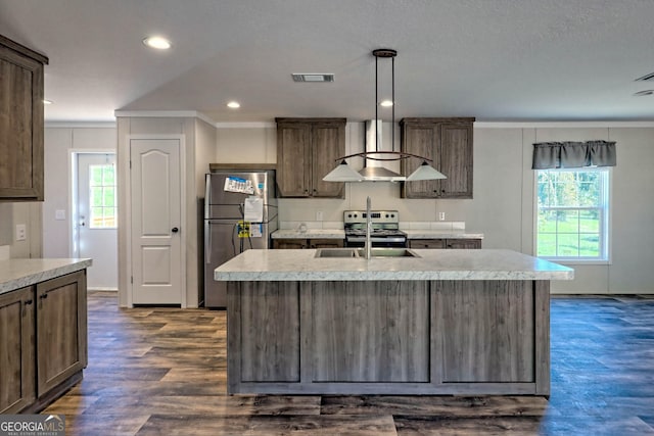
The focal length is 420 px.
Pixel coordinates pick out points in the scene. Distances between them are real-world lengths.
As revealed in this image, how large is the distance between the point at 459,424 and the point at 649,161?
17.3 ft

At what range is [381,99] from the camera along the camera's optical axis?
4.27 metres

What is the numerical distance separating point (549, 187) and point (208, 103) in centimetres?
459

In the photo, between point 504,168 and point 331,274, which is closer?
point 331,274

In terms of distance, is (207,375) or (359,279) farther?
(207,375)

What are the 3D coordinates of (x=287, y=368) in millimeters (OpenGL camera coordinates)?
(-254, -970, -2695)

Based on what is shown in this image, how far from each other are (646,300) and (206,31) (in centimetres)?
592

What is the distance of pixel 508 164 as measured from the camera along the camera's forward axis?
5.67 m

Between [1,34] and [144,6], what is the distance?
1.09 m

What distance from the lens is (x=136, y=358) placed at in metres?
3.36

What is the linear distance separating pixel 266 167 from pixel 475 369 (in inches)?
145

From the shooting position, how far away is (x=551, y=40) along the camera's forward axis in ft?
8.91

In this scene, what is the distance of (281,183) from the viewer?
5422 mm

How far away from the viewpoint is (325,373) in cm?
270

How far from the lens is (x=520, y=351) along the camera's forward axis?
268 cm

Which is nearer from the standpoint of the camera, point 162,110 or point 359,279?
point 359,279

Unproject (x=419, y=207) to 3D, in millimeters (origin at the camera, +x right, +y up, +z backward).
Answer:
(1256, 139, -5668)

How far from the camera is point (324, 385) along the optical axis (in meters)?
2.70

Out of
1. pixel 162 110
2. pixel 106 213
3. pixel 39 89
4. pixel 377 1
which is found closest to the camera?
pixel 377 1

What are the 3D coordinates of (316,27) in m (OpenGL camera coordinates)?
(-0.06, 1.15, -2.51)

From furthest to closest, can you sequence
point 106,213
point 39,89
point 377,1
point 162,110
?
point 106,213 > point 162,110 > point 39,89 > point 377,1

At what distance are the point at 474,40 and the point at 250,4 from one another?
145cm

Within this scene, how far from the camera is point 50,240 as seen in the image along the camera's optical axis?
5.75 meters
